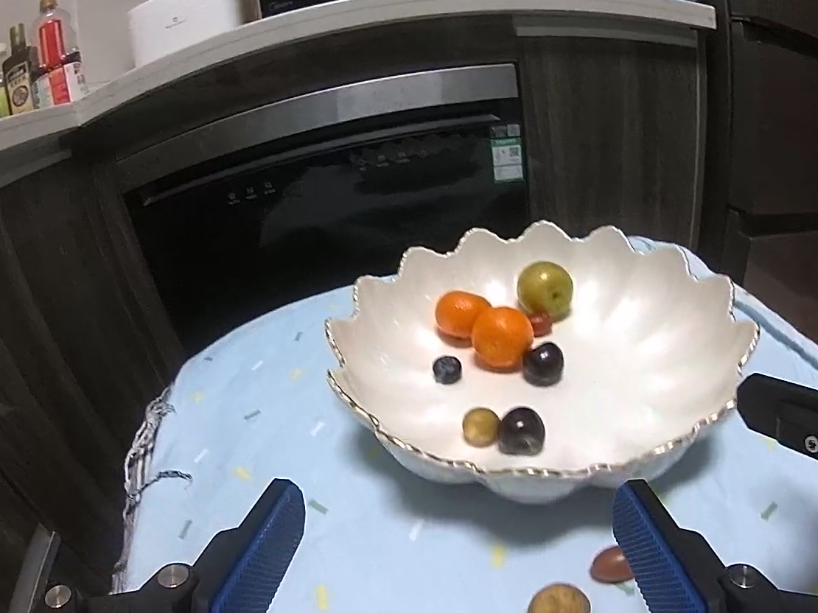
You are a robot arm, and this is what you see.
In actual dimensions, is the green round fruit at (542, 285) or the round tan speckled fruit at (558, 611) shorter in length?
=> round tan speckled fruit
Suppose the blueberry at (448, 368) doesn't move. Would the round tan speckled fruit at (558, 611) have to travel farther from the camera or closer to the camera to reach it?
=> farther
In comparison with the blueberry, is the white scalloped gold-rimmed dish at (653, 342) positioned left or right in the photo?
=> right
